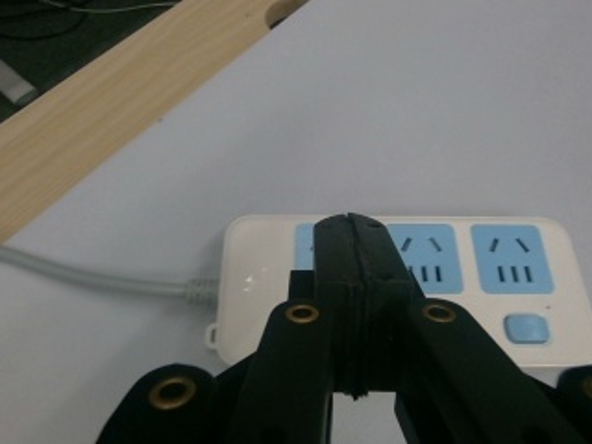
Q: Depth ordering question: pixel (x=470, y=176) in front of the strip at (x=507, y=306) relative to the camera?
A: No
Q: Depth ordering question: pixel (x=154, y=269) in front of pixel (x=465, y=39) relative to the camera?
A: Yes
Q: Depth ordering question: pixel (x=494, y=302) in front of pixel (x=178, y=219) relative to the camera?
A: Yes
